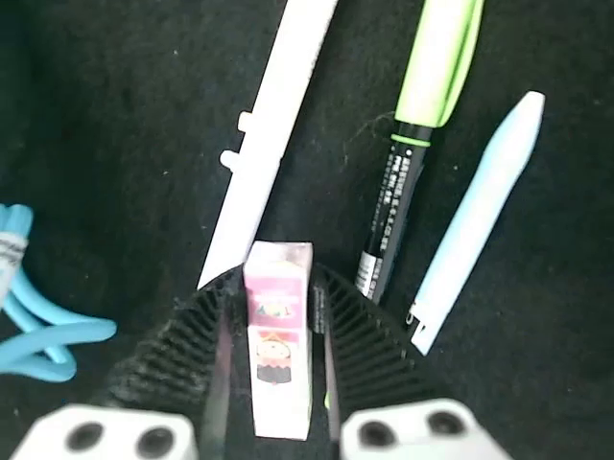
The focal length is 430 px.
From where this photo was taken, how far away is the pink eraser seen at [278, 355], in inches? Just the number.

5.1

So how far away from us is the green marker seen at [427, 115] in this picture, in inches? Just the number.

4.8

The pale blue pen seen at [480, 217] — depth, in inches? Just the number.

5.2

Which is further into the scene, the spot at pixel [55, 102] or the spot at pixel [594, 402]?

spot at pixel [594, 402]

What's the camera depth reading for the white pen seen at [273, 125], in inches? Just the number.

4.9

